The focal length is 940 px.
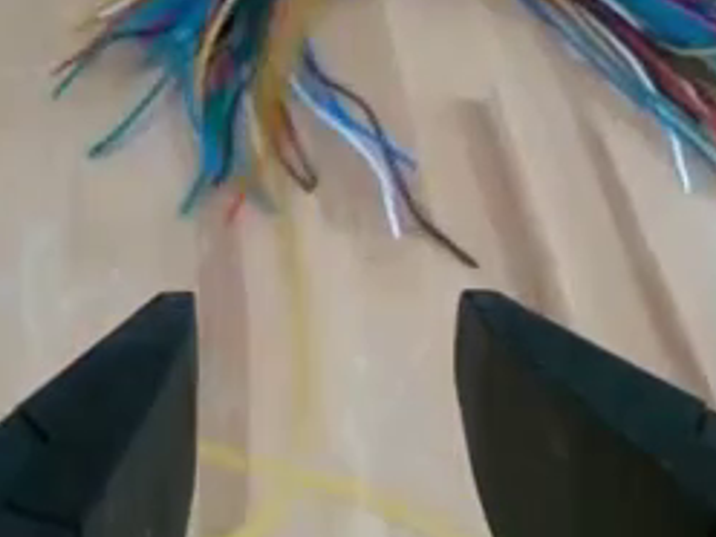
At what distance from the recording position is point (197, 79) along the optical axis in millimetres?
336

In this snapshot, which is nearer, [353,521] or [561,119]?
[353,521]

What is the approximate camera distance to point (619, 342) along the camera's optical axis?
1.090ft

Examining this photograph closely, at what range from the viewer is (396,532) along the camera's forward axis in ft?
0.862

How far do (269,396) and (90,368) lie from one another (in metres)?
0.197

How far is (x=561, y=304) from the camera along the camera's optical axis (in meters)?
0.335

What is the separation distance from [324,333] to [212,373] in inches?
1.57

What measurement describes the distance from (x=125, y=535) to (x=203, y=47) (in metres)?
0.298

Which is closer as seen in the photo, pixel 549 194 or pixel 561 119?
pixel 549 194

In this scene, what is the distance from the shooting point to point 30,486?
0.202ft

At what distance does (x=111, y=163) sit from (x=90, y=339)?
7.1cm

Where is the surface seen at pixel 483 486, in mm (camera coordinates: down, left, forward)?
(22, -13, 102)

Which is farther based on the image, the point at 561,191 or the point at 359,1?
the point at 359,1

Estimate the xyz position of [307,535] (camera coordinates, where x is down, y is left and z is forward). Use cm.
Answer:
(7.0, 1.4, 25.3)

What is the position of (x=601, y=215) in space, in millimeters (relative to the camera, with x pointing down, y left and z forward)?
(-21, -92, 371)

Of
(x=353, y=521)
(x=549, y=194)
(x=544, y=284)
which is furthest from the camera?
(x=549, y=194)

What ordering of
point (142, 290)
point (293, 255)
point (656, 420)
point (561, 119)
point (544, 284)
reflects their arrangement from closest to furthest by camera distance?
point (656, 420) → point (142, 290) → point (293, 255) → point (544, 284) → point (561, 119)

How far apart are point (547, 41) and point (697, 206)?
10.3cm

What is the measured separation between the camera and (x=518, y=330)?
96 mm

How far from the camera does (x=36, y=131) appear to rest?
30.9 cm

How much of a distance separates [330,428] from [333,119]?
0.419 feet

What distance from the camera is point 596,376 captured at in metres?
0.086

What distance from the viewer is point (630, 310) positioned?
1.130 ft
